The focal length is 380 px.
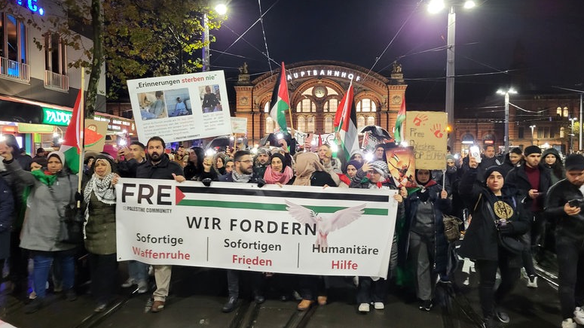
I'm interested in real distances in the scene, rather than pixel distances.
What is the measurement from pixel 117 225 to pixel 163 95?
2.04m

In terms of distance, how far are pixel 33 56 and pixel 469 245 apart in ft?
54.4

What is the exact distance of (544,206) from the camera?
4.45 metres

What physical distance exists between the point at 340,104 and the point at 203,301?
5961 millimetres

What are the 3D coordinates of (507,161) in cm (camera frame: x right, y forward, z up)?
(420, 745, 5)

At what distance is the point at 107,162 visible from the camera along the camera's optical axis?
4.92 m

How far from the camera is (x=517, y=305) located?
196 inches

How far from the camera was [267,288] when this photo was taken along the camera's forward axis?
5.52m

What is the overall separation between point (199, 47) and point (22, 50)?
6.80 metres

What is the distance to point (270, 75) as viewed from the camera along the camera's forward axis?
51.2 m

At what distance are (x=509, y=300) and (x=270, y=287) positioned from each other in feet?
10.8

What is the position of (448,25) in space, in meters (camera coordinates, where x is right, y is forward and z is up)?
(4.38, 10.68, 3.86)

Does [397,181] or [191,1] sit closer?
[397,181]

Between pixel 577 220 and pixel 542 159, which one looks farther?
pixel 542 159

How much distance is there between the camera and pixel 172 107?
18.9 ft

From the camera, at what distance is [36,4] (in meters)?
13.8

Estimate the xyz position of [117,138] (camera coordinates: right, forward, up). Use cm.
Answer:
(-749, 1637, 108)

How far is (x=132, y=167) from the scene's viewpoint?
21.4 ft

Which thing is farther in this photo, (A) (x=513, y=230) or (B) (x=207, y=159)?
(B) (x=207, y=159)

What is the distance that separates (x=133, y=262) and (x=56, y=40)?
14.9 m

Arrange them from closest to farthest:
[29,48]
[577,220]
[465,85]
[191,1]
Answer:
[577,220] < [191,1] < [29,48] < [465,85]

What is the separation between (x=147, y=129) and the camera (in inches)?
224

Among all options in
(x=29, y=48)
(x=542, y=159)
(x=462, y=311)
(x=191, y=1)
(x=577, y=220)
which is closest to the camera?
(x=577, y=220)
